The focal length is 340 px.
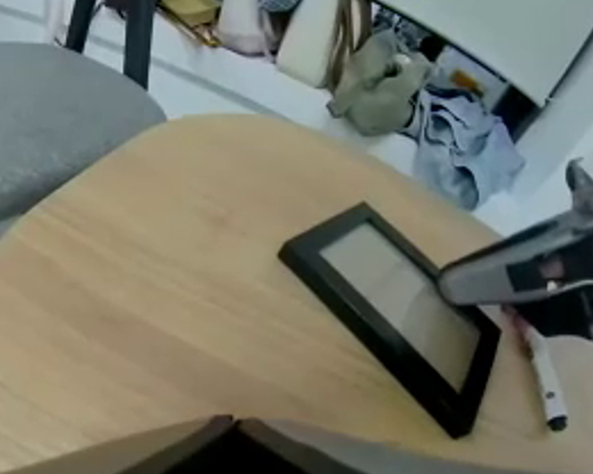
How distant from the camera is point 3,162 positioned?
17.7 cm

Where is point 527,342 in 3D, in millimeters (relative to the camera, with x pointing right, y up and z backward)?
(210, -92, -281)

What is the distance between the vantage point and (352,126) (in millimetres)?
821

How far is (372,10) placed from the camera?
876 mm

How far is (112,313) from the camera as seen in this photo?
144 mm

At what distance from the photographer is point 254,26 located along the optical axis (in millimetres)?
734

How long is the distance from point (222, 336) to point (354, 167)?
0.266 m

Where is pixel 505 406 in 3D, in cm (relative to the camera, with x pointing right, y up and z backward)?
(15.2, -11.8, -21.8)

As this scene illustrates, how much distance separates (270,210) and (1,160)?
19.4cm

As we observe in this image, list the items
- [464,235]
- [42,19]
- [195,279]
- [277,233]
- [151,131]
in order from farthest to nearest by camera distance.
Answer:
[42,19] > [464,235] > [151,131] > [277,233] > [195,279]

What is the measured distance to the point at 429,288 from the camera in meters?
0.259

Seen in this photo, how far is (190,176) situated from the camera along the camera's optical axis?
9.52 inches

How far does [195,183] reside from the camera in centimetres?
23.8

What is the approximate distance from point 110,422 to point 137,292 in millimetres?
65

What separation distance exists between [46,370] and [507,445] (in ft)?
0.878

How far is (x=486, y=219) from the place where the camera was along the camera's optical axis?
2.882ft

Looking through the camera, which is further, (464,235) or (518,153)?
(518,153)

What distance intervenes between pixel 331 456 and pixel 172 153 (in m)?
0.237

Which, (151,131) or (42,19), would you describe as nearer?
(151,131)

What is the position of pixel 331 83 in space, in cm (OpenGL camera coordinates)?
(9.0, 36.7, -79.7)

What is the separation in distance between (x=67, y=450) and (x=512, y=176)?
1067mm

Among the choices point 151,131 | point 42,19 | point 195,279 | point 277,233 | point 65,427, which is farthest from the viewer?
point 42,19
